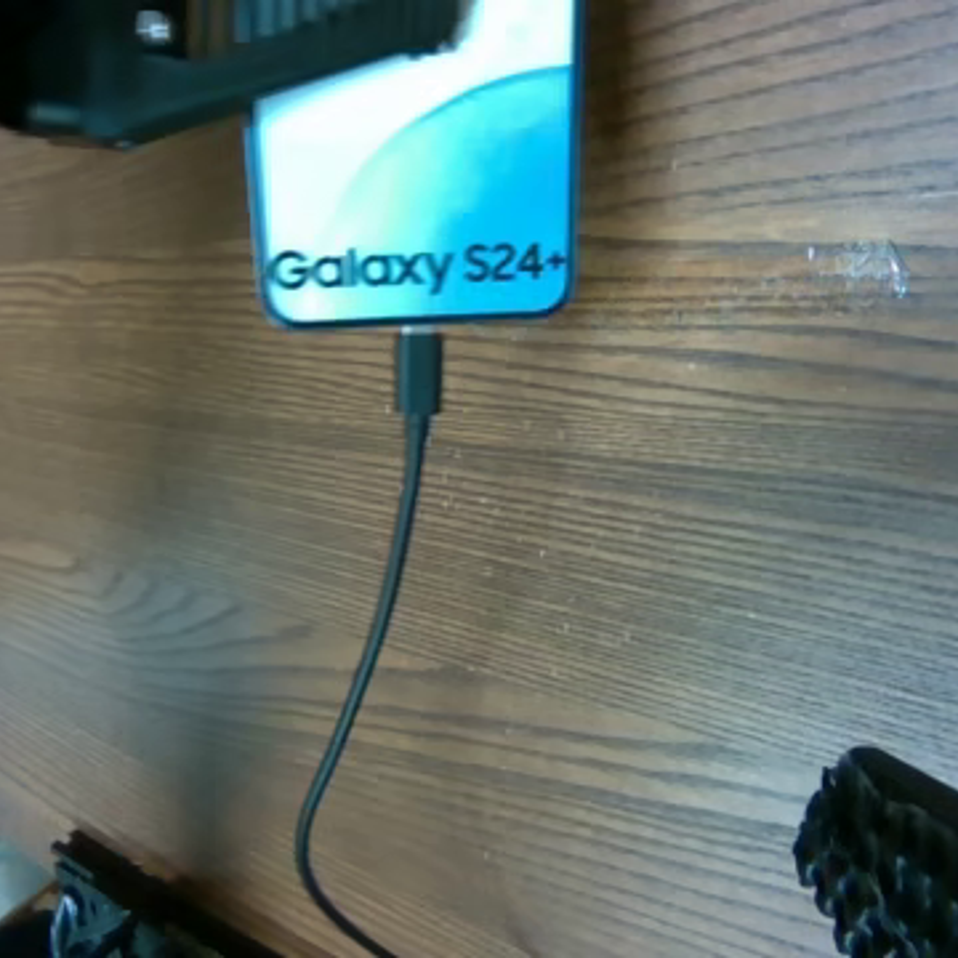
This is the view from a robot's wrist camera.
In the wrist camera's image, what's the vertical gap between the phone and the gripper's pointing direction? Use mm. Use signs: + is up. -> 57
